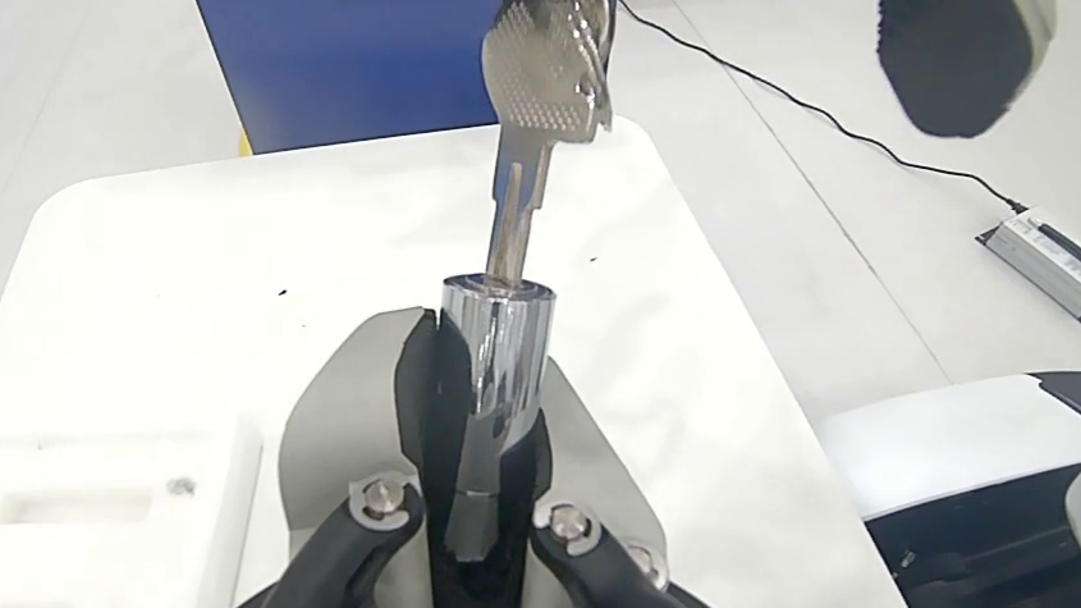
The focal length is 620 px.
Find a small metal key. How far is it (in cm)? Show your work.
Pixel: (544, 49)
Edge pixels: (495, 110), (609, 110)
Size in pixels = 609 - 495 = 114 px
True size ≈ 1.8 cm
Distance = focal length · true size / size in pixels = 620 · 1.8 / 114 = 9.8 cm
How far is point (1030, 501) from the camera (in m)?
0.646
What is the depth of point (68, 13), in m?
2.069
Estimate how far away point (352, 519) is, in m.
0.083
